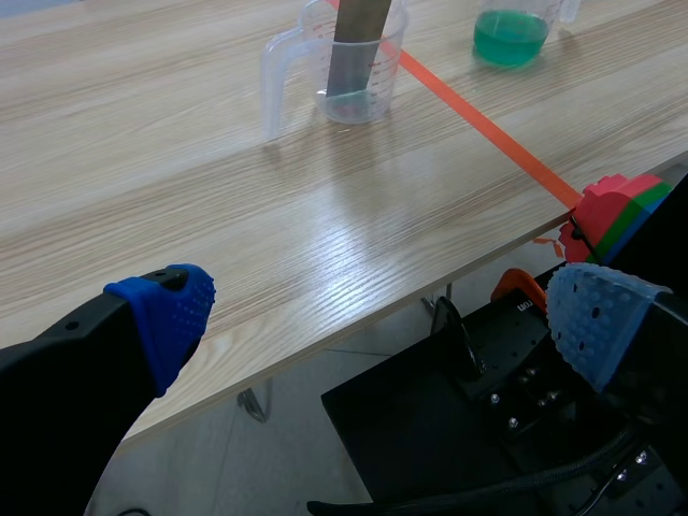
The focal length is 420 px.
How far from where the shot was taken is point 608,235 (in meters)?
0.304

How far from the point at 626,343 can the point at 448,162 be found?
1.017 feet

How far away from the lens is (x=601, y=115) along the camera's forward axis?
1.337 feet

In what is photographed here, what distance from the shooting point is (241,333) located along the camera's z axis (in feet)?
0.934

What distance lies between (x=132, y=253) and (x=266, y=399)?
2.306 ft

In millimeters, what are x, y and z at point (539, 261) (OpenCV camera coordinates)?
(481, -12, 1054)

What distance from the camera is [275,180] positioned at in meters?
0.365

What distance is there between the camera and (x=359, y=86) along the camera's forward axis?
363mm

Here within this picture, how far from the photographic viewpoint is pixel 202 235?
331 mm

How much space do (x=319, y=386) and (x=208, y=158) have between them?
700mm

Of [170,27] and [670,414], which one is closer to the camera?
[670,414]

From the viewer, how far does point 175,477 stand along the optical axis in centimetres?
86.4

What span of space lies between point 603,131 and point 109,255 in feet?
1.462

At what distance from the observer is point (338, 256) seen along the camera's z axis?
1.046 feet

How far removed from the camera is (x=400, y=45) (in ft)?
1.164

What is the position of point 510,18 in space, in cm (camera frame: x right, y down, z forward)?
(16.8, -25.5, 43.0)

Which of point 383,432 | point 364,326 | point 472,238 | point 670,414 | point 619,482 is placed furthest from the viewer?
point 383,432

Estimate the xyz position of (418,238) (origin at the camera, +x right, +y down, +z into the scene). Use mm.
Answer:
(55, -22, 327)

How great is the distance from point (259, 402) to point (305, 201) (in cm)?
71.8

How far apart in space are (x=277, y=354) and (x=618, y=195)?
25.5cm

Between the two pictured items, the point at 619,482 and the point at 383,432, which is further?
the point at 383,432

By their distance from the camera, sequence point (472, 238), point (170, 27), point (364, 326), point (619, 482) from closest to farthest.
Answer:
point (364, 326) < point (472, 238) < point (619, 482) < point (170, 27)

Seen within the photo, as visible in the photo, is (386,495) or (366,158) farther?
(386,495)
